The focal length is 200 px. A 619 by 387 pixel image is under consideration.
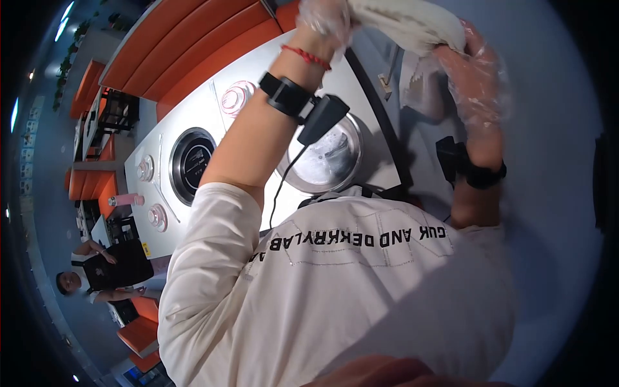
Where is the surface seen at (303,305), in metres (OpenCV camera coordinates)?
(-0.003, 0.097, 0.136)

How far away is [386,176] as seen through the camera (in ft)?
2.028

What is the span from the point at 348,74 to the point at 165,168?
1.009 metres

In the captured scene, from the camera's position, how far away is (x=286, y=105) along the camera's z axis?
0.206 meters

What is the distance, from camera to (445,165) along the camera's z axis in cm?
23.6

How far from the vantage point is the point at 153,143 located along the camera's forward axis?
0.909 m

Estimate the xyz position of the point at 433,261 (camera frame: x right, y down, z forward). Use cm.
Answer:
(12.6, 7.7, 15.7)

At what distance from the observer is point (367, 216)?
220mm

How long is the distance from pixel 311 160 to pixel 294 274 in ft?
1.704

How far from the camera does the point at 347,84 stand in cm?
64.0

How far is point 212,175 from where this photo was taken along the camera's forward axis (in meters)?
0.231

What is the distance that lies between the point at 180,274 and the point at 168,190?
3.185 ft

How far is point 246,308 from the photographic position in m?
0.133

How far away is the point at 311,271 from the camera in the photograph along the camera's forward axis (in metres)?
0.161

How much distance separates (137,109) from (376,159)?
11.592ft

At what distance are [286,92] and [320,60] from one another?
0.053 meters

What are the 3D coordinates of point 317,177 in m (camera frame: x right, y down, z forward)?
(0.033, -0.020, 0.652)
